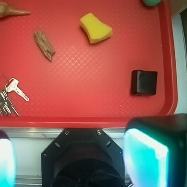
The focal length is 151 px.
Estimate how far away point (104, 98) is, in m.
0.296
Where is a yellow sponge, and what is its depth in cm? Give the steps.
Location: (96, 28)
Opposite edges: (88, 13), (103, 39)
Size in pixels = √((103 - 88)² + (39 - 13)²) = 30 px
Real size ≈ 5.7 cm
Depth = focal length × real size / size in pixels = 151 × 5.7 / 30 = 28.7 cm
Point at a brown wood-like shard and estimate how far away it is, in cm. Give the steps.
Location: (44, 44)
Opposite edges: (36, 31), (52, 58)
Size in pixels = √((52 - 36)² + (58 - 31)²) = 31 px
Real size ≈ 6.2 cm
Depth = focal length × real size / size in pixels = 151 × 6.2 / 31 = 30.2 cm
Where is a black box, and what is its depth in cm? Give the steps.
Location: (144, 82)
Opposite edges: (131, 82), (156, 82)
Size in pixels = 156 - 131 = 25 px
Real size ≈ 4.8 cm
Depth = focal length × real size / size in pixels = 151 × 4.8 / 25 = 29.0 cm
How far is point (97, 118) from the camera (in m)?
0.289
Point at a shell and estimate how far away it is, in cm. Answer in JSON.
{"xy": [4, 9], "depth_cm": 28.1}
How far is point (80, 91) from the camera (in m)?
0.296
